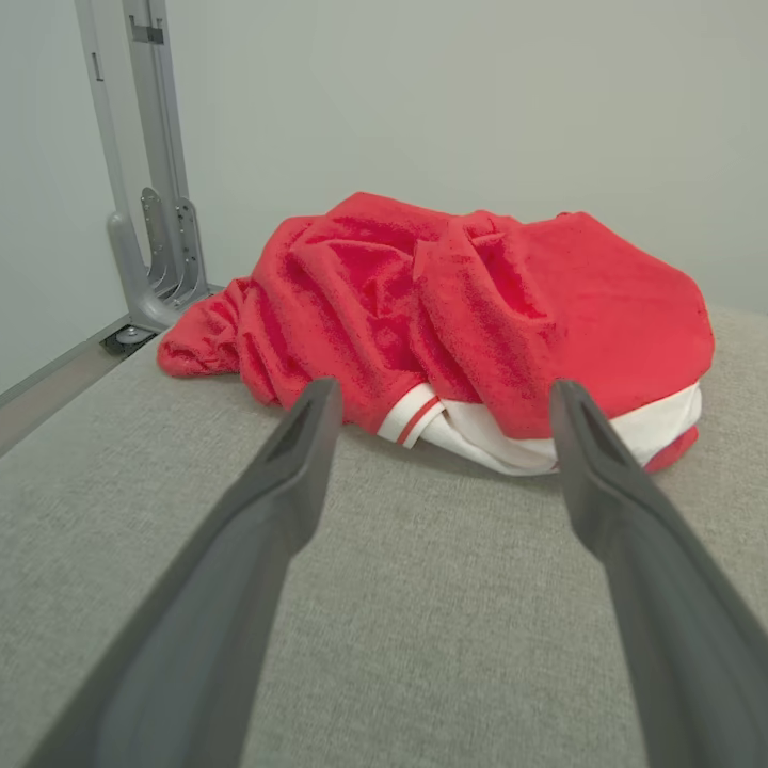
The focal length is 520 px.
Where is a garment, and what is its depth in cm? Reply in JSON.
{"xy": [470, 309], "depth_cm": 24.4}
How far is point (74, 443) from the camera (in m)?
0.268
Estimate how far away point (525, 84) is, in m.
0.690
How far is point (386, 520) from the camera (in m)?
0.236
